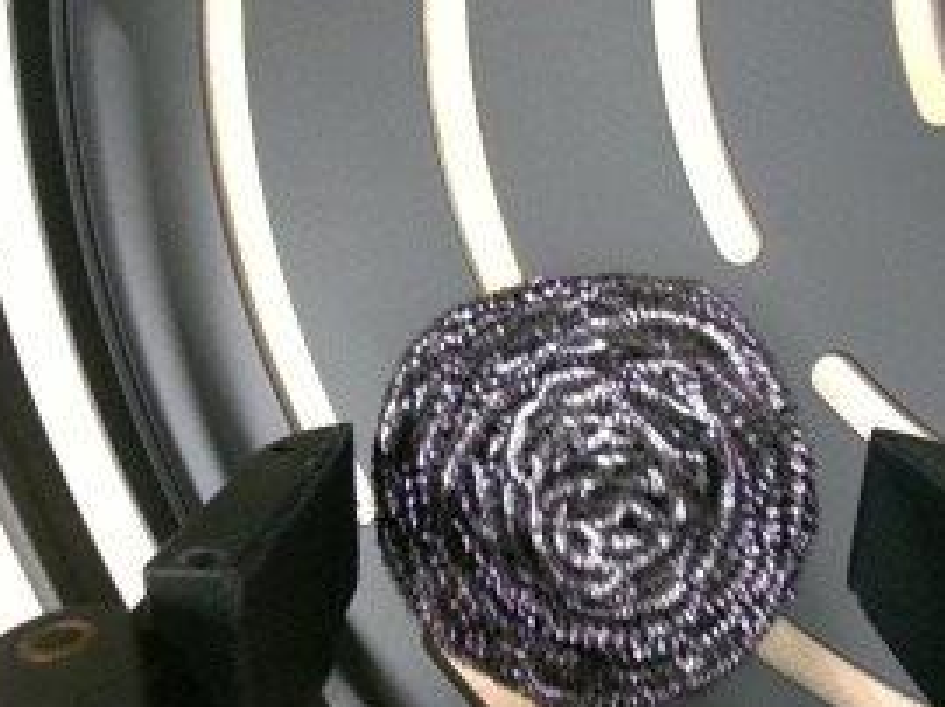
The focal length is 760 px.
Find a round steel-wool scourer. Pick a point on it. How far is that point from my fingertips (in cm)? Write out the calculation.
Where the fingertips would meet: pixel (591, 460), depth ≈ 11.2 cm
Round steel-wool scourer: pixel (589, 453), depth ≈ 8.7 cm
Forward = object depth - fingertip depth = 8.7 - 11.2 = -2.5 cm
Right of the fingertips ≈ -0.2 cm
Down from the fingertips ≈ -0.2 cm
Distance = √(forward² + right² + down²) = √((-2.5)² + (-0.2)² + (-0.2)²) = 2.5 cm
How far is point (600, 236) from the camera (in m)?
0.13
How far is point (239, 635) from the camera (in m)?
0.06
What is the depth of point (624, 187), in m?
0.13
